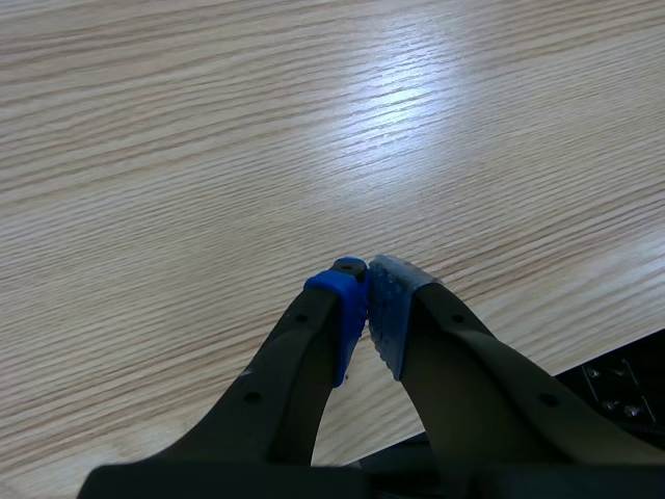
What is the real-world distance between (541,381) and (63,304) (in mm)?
147

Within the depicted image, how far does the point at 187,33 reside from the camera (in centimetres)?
16.4

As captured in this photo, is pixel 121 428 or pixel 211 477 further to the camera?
pixel 121 428

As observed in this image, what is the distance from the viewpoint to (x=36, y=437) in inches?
5.17

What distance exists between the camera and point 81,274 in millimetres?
142

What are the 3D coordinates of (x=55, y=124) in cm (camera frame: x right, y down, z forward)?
(-10.5, -5.0, 15.2)

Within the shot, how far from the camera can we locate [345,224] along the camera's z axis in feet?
0.506

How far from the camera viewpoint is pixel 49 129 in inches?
5.96

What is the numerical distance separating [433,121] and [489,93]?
0.094 ft

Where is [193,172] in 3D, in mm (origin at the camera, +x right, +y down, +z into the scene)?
(-53, -32, 153)

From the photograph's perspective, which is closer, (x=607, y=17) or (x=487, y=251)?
(x=487, y=251)

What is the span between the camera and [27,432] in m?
0.131

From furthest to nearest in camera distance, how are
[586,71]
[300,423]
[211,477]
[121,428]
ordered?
[586,71] > [121,428] > [300,423] > [211,477]

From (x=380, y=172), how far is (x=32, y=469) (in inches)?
6.13

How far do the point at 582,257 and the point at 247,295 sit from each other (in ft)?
0.427

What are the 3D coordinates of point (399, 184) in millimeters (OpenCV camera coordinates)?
(25, -29, 159)

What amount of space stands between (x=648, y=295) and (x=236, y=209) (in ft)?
0.538

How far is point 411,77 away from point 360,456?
0.486 ft

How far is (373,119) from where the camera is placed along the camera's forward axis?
0.164m

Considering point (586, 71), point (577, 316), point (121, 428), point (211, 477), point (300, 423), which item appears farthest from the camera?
point (586, 71)

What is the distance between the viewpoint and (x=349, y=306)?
0.348 feet

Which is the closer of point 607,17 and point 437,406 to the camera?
point 437,406

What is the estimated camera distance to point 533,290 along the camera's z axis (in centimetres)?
15.6
